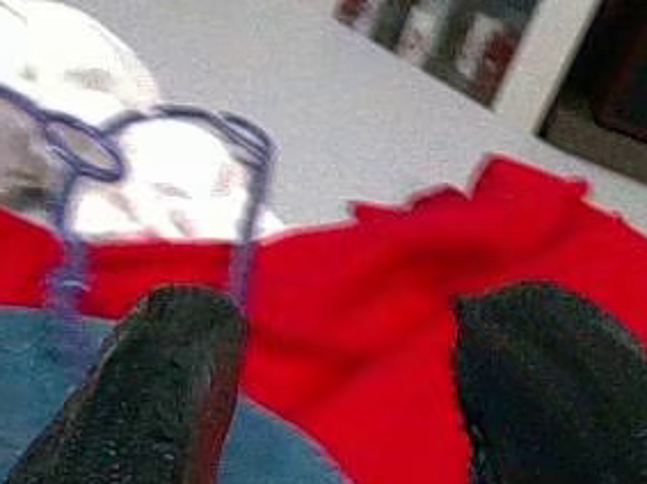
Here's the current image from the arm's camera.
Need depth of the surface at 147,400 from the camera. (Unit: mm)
Somewhere near 75 mm.
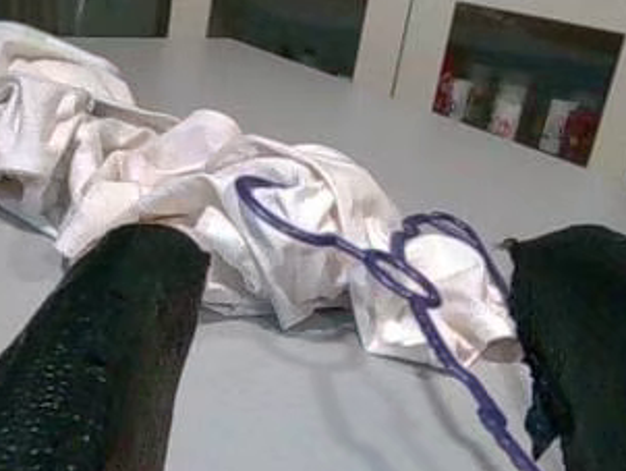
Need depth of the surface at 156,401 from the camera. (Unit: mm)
Somewhere near 85 mm.
